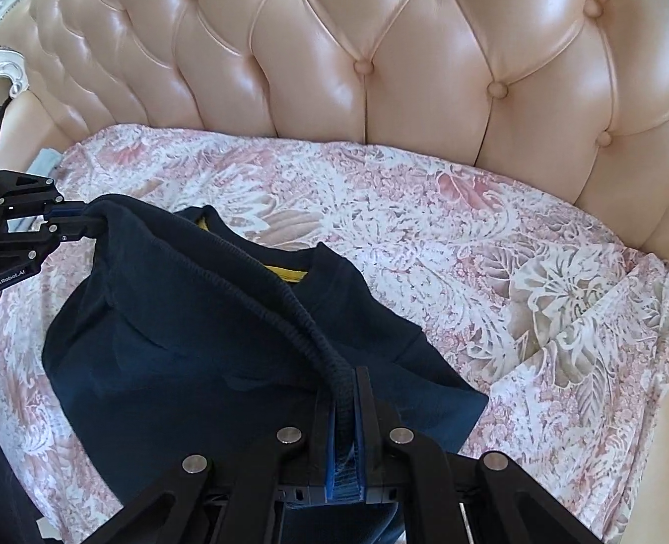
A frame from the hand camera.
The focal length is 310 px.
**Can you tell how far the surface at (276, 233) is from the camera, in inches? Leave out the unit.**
10.2

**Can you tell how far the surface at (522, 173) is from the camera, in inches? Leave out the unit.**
11.2

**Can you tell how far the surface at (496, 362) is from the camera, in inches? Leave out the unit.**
7.3

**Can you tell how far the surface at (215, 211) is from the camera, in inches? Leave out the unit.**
10.8

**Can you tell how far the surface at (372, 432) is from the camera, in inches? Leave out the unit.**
2.9

